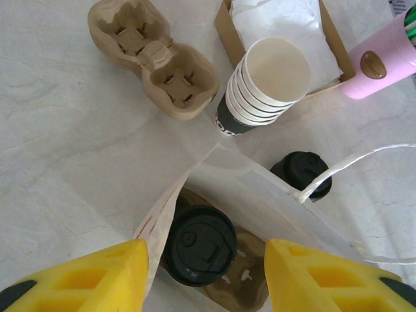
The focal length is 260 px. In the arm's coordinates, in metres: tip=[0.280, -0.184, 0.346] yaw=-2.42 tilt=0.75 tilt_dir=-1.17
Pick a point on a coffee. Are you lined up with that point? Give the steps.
Coffee: at (198, 246)
Where the gripper would land if lowered vertically: (146, 229)
Offset right in the picture ≈ 0.045 m
Offset up in the picture ≈ -0.014 m
Picture right, in the arm's axes = (cos(yaw), sin(yaw)) = (cos(-2.42), sin(-2.42)) = (-0.751, -0.661)
Picture up, in the arm's axes = (-sin(yaw), cos(yaw)) = (0.661, -0.751)
Move = offset right × picture right + offset up × picture up = 0.045 × (-0.751, -0.661) + (-0.014) × (0.661, -0.751) = (-0.043, -0.019) m
Target = tip + move = (0.280, -0.184) + (-0.043, -0.019) = (0.237, -0.203) m
Length of the move = √((-0.043)² + (-0.019)²) = 0.047 m
Lined up (within 0.02 m)? 0.047 ≥ 0.02, so no
